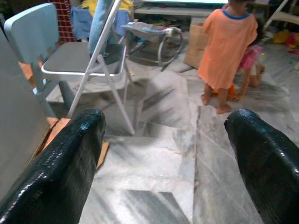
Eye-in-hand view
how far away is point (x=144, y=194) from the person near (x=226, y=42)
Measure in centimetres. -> 87.7 centimetres
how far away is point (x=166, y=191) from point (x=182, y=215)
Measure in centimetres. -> 11.6 centimetres
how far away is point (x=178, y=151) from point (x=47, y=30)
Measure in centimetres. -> 89.9 centimetres
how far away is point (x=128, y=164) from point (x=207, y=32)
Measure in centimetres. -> 84.0 centimetres
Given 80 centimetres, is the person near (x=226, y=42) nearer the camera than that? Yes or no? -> no
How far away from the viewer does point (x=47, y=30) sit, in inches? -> 37.6 inches
